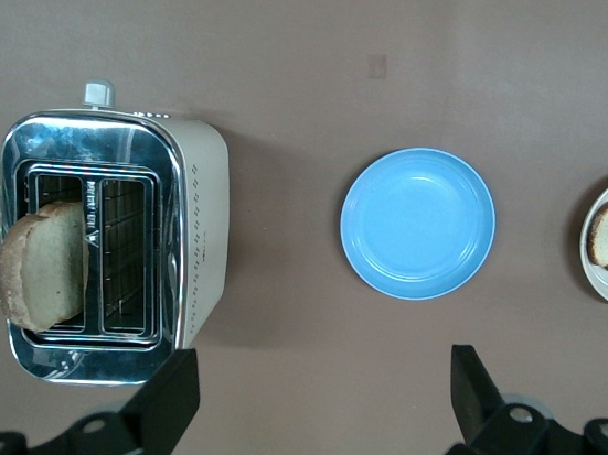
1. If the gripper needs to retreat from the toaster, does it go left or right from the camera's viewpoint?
right
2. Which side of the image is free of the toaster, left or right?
right
